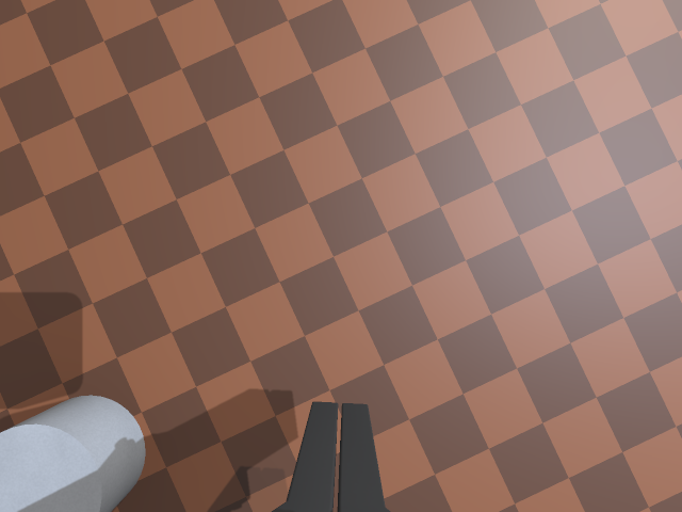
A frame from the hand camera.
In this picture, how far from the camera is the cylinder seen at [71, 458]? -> roughly 12.3 centimetres
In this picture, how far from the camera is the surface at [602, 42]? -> roughly 15.5 centimetres
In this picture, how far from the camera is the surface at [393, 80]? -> roughly 15.5 centimetres
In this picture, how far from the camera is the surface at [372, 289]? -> roughly 15.3 centimetres
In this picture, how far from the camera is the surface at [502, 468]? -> roughly 15.1 centimetres
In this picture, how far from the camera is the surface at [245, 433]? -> roughly 15.1 centimetres
